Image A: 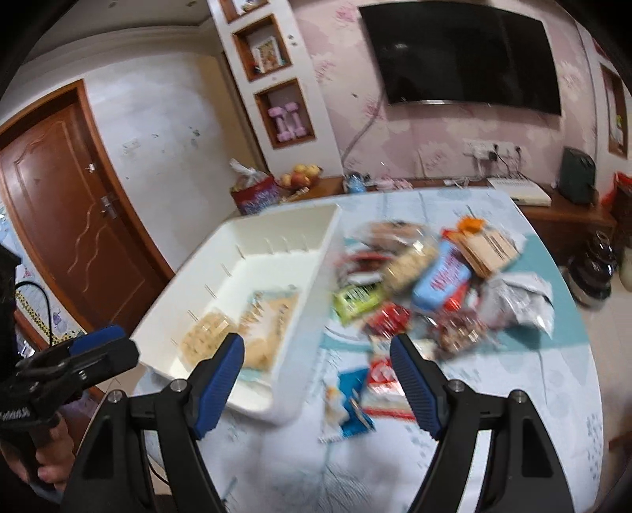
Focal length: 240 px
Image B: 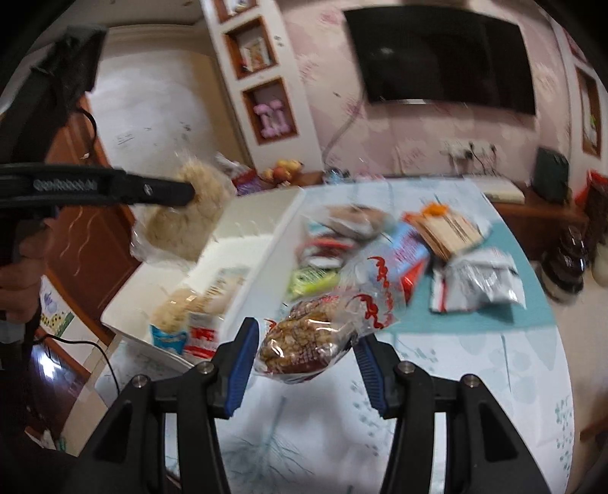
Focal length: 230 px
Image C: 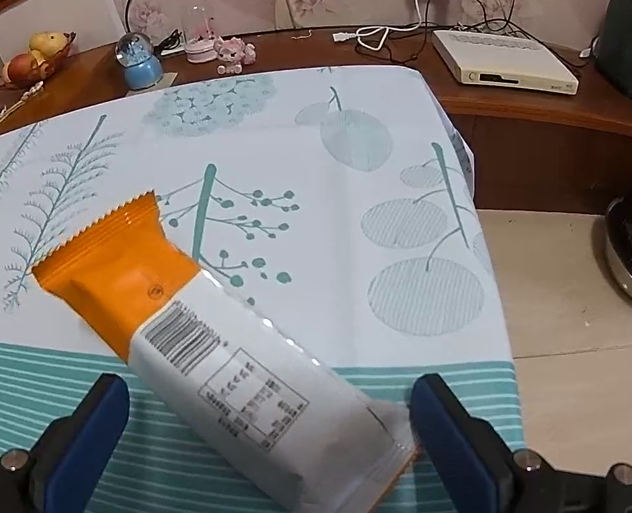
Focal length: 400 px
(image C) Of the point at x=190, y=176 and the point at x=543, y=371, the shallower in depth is the point at x=190, y=176.
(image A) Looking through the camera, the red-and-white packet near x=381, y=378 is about 8 in away.
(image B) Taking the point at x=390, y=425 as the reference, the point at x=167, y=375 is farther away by 4 in.
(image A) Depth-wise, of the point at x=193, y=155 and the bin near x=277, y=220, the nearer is the bin near x=277, y=220.
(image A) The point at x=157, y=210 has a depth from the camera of 65 in.
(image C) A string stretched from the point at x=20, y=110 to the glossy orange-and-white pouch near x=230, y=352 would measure 38 in.
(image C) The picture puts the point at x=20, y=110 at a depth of 27 in.
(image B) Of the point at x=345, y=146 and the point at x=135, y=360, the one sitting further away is the point at x=345, y=146.
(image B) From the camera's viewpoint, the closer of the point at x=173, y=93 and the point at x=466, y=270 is the point at x=466, y=270.
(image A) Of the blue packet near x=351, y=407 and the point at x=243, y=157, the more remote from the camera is the point at x=243, y=157.
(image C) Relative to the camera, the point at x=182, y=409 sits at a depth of 4 in.
